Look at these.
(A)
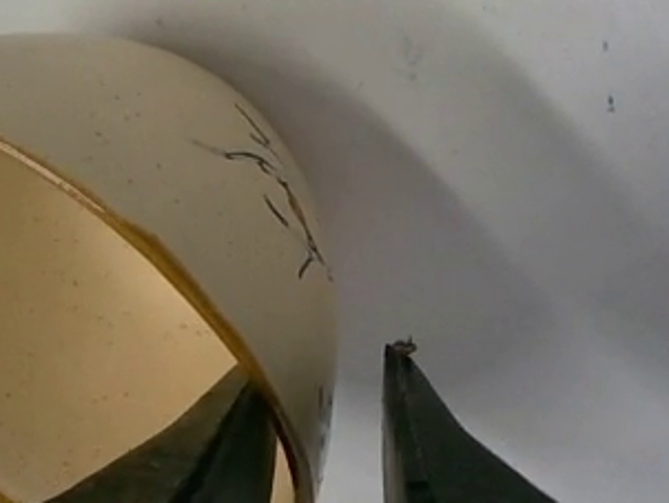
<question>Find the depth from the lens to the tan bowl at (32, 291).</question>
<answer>195 mm</answer>
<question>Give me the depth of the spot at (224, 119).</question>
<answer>142 mm</answer>
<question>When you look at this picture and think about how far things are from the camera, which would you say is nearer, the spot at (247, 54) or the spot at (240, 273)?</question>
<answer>the spot at (240, 273)</answer>
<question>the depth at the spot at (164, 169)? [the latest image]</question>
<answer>121 mm</answer>
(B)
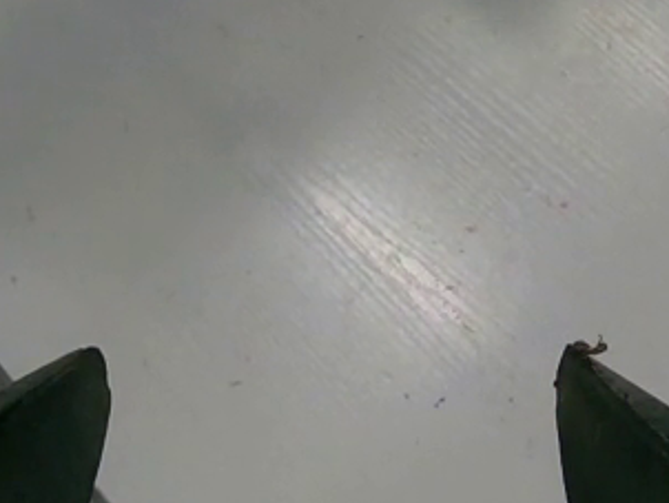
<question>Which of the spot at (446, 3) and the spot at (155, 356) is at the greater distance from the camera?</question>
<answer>the spot at (155, 356)</answer>
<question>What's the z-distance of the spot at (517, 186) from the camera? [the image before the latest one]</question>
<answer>158 mm</answer>
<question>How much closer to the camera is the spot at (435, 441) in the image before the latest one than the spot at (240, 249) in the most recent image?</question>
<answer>339 mm</answer>
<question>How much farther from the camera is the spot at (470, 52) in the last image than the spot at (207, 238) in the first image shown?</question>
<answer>264 mm</answer>
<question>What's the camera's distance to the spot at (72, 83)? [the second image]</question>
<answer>489 mm</answer>
